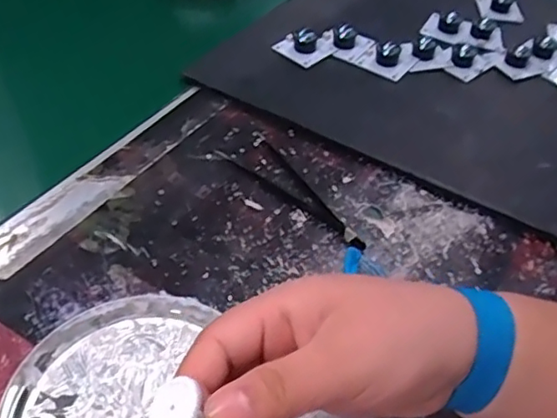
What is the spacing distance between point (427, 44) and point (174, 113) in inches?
9.20

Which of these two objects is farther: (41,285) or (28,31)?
(28,31)

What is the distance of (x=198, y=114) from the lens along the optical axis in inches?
18.81

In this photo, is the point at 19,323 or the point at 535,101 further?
the point at 535,101

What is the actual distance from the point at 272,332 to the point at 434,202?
0.232 m

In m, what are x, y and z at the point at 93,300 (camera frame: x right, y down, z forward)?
(-0.107, 0.053, 0.351)

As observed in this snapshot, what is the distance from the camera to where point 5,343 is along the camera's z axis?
1.078 ft

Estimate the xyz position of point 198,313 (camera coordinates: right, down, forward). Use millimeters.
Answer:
(-45, 60, 340)

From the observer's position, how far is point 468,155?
1.438 ft

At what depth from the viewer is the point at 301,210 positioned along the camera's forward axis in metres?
0.408

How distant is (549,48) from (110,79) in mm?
620

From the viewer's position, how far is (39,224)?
1.276 ft

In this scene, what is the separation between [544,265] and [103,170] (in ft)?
1.006

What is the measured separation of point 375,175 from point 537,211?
0.115 meters

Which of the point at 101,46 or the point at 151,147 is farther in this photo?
the point at 101,46

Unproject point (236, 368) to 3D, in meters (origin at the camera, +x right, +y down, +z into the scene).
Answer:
(-0.015, 0.058, 0.218)

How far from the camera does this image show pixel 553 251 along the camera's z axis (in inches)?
15.33

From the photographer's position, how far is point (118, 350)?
1.075 feet

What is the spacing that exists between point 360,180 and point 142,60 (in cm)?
57.1

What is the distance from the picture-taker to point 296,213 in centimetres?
40.7

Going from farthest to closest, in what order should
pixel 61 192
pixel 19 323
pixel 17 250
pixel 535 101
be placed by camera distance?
pixel 535 101
pixel 61 192
pixel 17 250
pixel 19 323

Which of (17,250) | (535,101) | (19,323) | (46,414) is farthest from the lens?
(535,101)

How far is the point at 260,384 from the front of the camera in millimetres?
203
